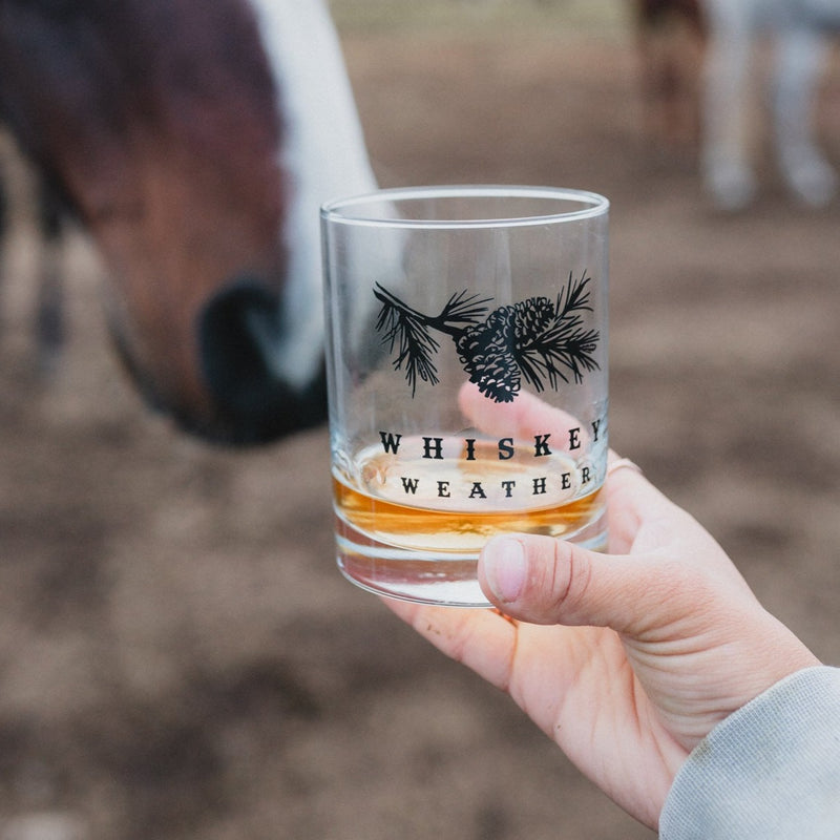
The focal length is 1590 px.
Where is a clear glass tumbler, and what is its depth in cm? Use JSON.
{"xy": [463, 378], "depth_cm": 42.5}
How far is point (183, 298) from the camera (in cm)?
59.5
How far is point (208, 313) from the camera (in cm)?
58.9
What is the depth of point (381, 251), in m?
0.426
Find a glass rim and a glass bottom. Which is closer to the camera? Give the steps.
Glass rim: at (465, 192), depth ≈ 49.0 cm
Glass bottom: at (428, 566), depth ≈ 43.6 cm
Comparison: 43.6 < 49.0
Closer: glass bottom
